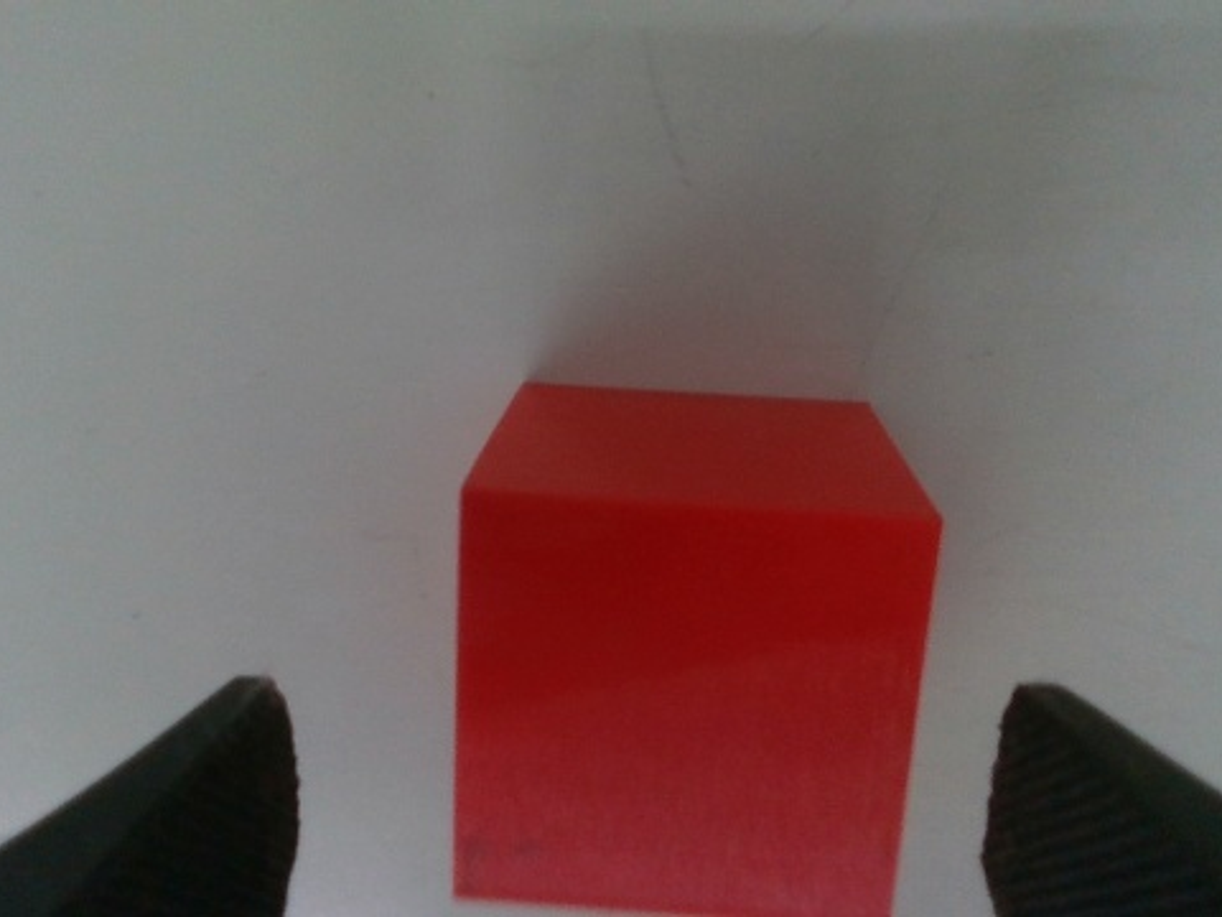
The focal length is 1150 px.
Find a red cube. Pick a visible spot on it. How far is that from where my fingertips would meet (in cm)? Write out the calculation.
Where the fingertips would meet: at (644, 763), depth ~ 11.9 cm
Red cube: at (701, 531), depth ~ 12.2 cm
Ahead = object depth - fingertip depth = 12.2 - 11.9 = 0.3 cm
Right of the fingertips ~ 0.6 cm
Down from the fingertips ~ -2.4 cm
Distance = sqrt(ahead**2 + right**2 + down**2) = sqrt(0.3**2 + 0.6**2 + (-2.4)**2) = 2.5 cm
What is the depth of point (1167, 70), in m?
0.148
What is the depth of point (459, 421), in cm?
16.9
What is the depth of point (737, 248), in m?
0.158
